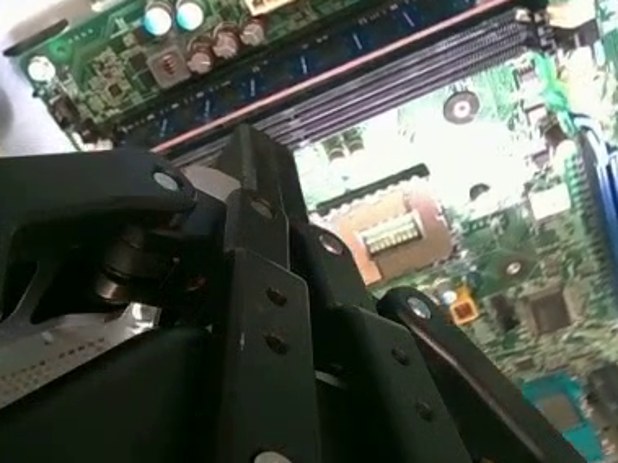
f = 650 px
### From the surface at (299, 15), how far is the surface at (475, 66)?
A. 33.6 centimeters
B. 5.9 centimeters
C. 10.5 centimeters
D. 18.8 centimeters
B.

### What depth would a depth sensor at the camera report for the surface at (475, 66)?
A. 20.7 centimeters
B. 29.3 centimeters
A.

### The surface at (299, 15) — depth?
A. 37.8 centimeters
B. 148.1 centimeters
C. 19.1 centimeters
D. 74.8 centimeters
C.

